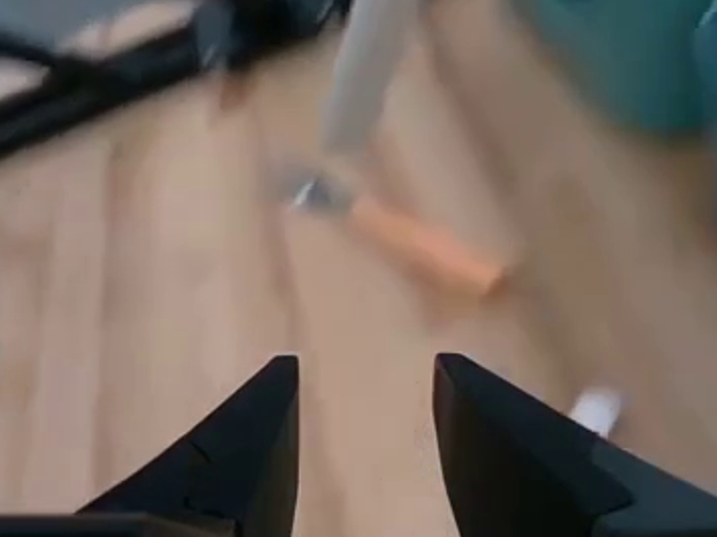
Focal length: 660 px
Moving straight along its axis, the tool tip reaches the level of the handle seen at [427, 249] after 27 cm.
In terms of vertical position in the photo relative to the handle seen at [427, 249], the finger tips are further down.
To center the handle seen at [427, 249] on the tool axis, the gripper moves 6 cm to the right and 7 cm down.
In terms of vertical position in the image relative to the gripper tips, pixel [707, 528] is further down.
